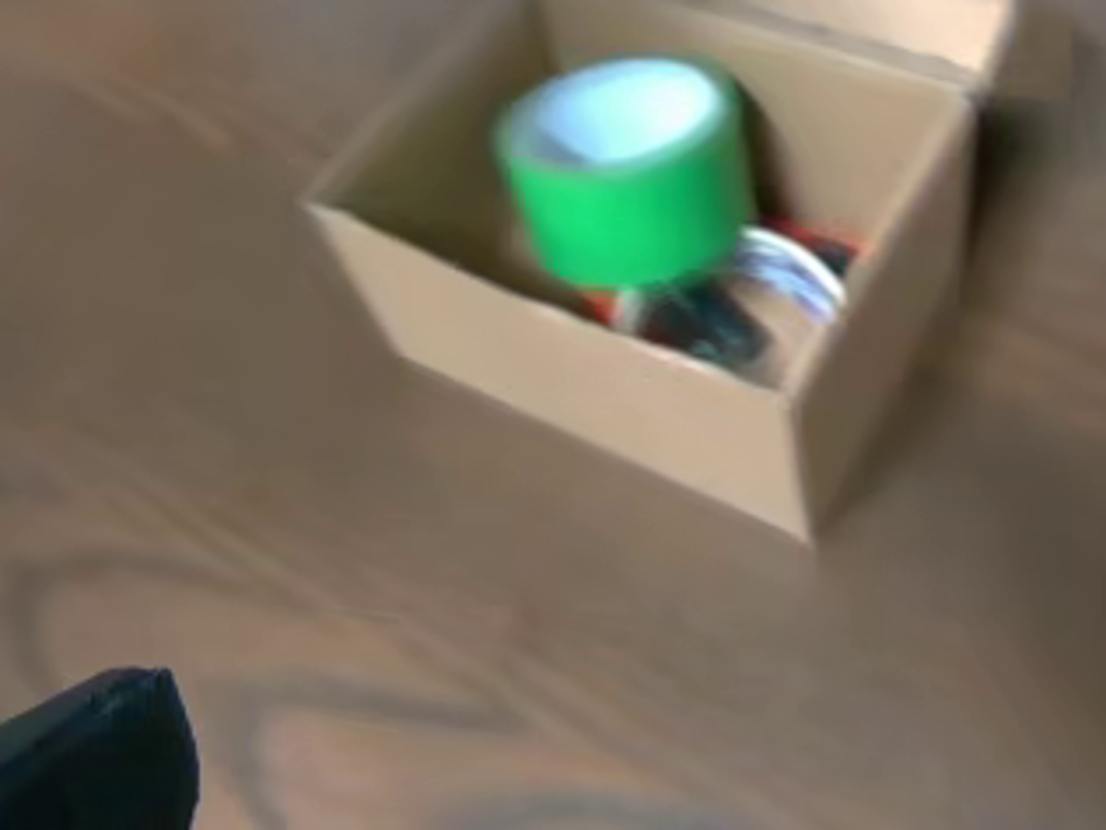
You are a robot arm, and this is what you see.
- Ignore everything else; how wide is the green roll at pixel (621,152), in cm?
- Somewhere near 8.4 centimeters.
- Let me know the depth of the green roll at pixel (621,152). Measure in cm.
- The camera is 41.2 centimeters from the green roll at pixel (621,152).
